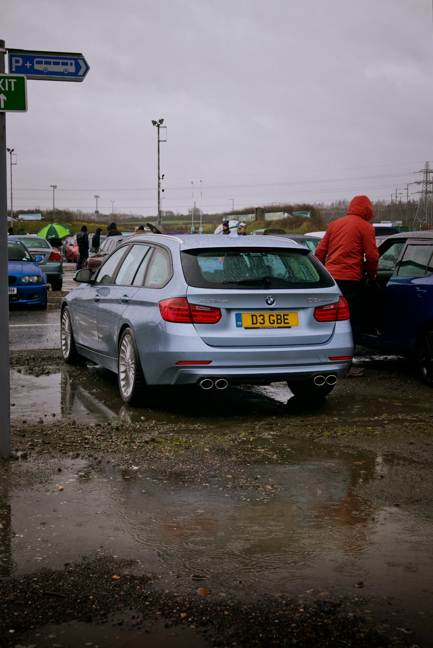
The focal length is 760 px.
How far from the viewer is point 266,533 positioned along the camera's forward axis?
3828 mm

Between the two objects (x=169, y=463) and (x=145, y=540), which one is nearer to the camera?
(x=145, y=540)

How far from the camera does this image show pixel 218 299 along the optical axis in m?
6.32

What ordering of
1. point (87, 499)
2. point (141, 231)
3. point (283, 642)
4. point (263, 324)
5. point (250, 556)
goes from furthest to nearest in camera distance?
point (141, 231)
point (263, 324)
point (87, 499)
point (250, 556)
point (283, 642)

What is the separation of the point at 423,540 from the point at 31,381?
5.58m

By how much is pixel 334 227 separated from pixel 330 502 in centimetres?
514

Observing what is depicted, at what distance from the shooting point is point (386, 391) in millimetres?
7879

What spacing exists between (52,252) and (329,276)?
16.3 m

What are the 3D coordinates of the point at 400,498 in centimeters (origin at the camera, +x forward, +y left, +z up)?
(438, -106, -101)

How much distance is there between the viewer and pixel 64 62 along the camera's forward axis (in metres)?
5.36

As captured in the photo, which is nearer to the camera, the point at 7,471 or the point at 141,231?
the point at 7,471

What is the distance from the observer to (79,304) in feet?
29.2

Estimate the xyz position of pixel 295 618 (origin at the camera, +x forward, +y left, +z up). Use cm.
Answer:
(290, -30, -113)

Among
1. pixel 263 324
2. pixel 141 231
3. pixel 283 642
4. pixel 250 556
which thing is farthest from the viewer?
pixel 141 231

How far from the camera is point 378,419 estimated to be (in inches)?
257

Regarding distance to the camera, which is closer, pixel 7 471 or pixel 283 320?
pixel 7 471

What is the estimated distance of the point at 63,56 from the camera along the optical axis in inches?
211

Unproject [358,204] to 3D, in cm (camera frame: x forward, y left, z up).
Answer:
(895, -168, 141)

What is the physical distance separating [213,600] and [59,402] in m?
4.42

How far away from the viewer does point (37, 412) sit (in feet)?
22.0

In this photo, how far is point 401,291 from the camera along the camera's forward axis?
850 cm

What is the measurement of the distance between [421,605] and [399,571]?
0.34m

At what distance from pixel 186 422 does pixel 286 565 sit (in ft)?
9.94
